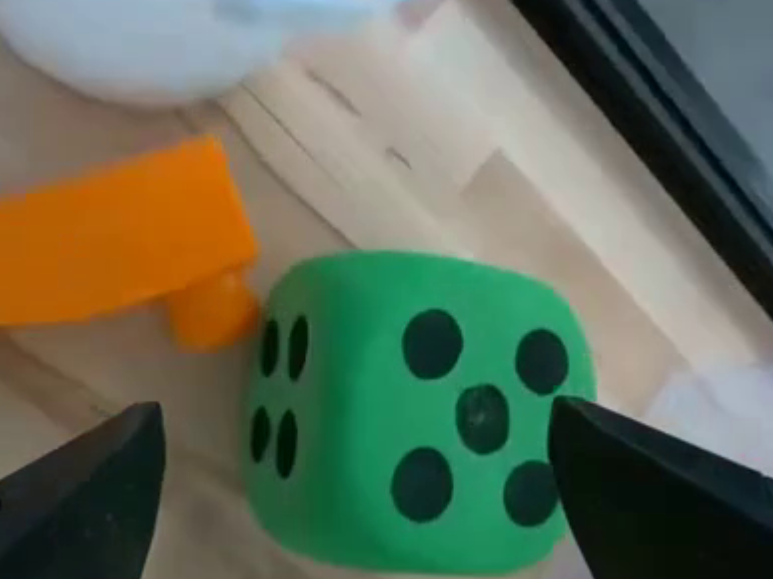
Which ways, and how much each, should the gripper shift so its fingertips land on the orange block located at (64,238)?
[A] 8 cm right, then 2 cm up, then 7 cm forward [B] 8 cm left, then 2 cm up, then 7 cm forward
[B] 8 cm left, then 2 cm up, then 7 cm forward
